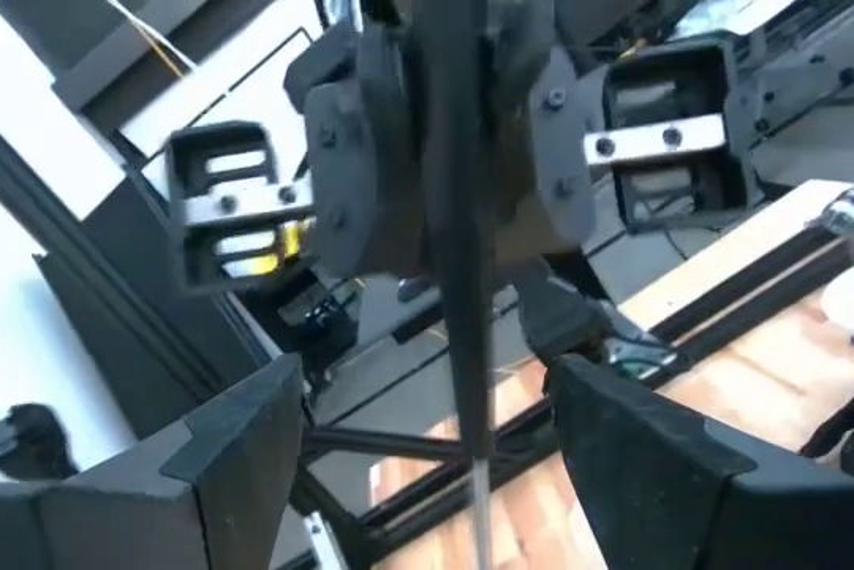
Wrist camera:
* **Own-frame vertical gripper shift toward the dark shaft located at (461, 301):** Up.
